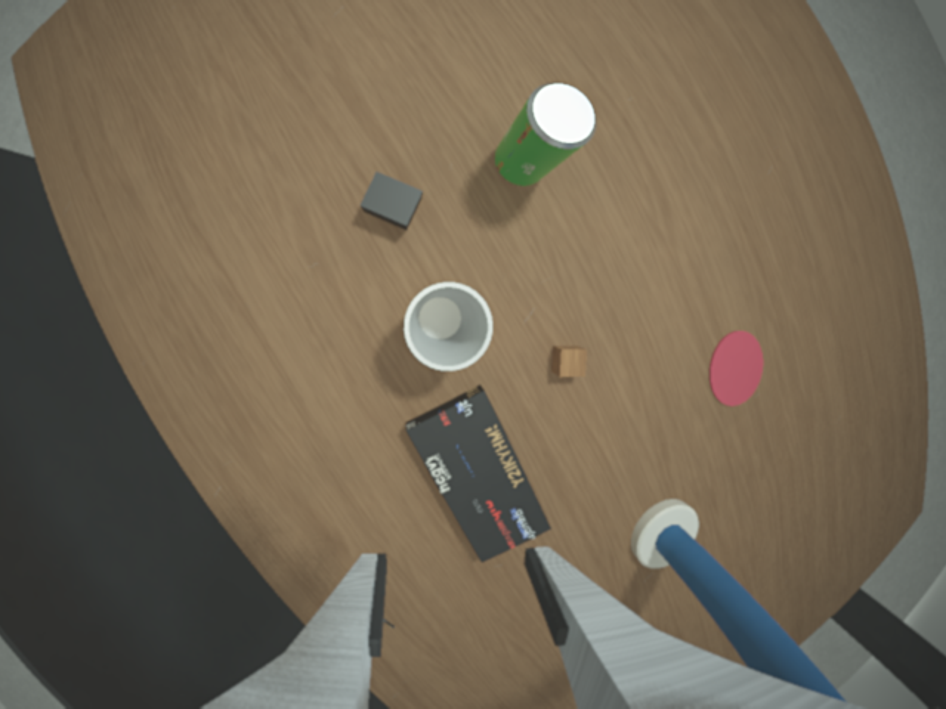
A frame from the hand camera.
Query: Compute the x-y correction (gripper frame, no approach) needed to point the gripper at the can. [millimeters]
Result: 83 mm right, then 165 mm up.
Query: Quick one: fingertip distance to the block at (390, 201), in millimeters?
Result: About 333 mm.
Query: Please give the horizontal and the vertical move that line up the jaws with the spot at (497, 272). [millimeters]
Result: 74 mm right, then 68 mm up.
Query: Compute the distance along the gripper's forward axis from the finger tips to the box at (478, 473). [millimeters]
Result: About 310 mm.
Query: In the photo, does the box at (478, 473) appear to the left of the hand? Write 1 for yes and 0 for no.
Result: 0
